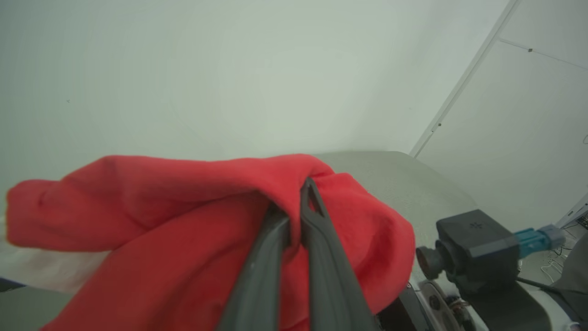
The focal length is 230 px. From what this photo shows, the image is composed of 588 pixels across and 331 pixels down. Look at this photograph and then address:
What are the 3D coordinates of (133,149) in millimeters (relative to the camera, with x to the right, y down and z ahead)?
(-344, -58, 459)

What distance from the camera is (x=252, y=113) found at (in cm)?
60.2

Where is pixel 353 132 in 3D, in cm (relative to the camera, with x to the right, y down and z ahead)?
(25.6, -19.8, 99.8)

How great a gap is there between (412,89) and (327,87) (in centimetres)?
54.7

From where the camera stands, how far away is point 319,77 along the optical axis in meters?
0.673

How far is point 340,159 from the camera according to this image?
902 millimetres

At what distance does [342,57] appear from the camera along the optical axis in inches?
26.57

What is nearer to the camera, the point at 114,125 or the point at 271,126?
the point at 114,125

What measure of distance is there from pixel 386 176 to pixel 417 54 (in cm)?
54.6

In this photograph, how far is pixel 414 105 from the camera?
1069 mm

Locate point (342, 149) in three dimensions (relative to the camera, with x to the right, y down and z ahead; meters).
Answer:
(0.213, -0.126, 1.029)

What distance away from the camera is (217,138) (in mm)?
580

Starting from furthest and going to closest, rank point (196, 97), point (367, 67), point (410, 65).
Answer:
point (410, 65) → point (367, 67) → point (196, 97)

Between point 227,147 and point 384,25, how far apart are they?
62.4 centimetres

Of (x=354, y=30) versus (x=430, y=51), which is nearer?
(x=354, y=30)

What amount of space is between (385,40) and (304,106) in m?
0.367

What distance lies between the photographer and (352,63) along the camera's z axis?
718 millimetres

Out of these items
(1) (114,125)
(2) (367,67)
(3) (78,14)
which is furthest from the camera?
(2) (367,67)

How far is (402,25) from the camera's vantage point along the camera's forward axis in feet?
2.450

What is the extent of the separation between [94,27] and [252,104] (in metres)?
0.333

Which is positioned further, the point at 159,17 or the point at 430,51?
the point at 430,51

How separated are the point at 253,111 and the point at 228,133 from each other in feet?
0.293

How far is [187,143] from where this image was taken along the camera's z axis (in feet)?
1.752
